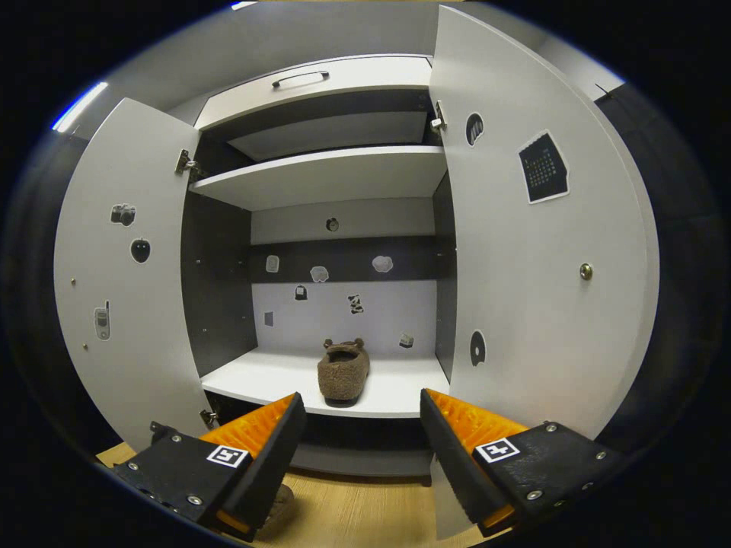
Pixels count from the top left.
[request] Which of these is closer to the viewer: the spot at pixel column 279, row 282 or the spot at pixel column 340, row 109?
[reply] The spot at pixel column 340, row 109 is closest.
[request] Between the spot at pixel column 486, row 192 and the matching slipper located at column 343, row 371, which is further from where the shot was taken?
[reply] the matching slipper located at column 343, row 371
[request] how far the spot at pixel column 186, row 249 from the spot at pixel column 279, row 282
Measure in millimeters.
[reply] About 295 mm apart.
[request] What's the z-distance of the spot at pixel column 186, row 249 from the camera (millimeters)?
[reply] I'd say 408 mm.
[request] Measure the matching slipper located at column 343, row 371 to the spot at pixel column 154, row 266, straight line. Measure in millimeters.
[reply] Around 411 mm.
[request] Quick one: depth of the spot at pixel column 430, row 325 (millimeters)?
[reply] Depth: 599 mm.
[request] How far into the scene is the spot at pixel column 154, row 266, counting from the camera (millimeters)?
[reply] The spot at pixel column 154, row 266 sits about 322 mm away.
